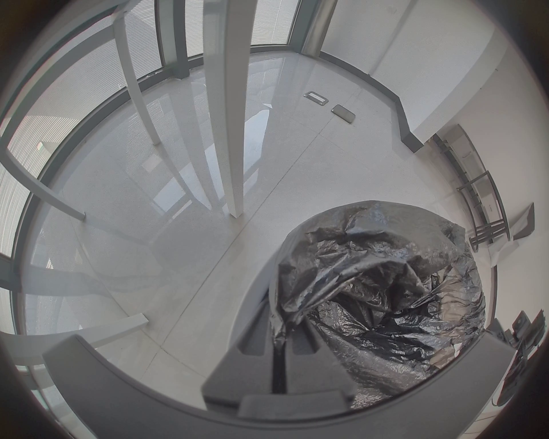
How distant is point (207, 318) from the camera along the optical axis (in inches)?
9.81

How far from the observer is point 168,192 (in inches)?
12.41

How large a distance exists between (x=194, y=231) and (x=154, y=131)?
337 mm

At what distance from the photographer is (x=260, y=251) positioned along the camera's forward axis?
31.8 centimetres

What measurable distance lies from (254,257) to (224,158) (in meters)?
0.216

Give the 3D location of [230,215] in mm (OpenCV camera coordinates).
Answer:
(-102, -12, 331)

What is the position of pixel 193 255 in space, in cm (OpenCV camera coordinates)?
(-17.2, 7.4, 28.4)

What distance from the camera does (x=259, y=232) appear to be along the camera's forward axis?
0.331 m

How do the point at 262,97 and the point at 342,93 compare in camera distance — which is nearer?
the point at 262,97

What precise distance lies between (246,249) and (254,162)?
24.0cm

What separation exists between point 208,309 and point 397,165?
93.8cm

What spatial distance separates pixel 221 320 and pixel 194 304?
64 millimetres

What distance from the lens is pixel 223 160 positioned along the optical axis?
165 mm

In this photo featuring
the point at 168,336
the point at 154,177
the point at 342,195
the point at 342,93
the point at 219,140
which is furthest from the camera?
the point at 342,93

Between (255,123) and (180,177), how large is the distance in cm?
31.1

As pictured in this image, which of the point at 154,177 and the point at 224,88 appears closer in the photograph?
the point at 224,88

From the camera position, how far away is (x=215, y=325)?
0.248 metres

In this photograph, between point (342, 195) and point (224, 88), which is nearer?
point (224, 88)

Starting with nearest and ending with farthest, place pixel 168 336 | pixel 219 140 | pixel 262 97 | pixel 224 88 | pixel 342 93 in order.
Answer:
pixel 224 88 < pixel 219 140 < pixel 168 336 < pixel 262 97 < pixel 342 93

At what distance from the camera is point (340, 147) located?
50.5cm

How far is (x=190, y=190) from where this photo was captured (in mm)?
329

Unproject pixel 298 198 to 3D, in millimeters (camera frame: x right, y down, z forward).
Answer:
(64, -57, 383)

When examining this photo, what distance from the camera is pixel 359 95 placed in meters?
0.832
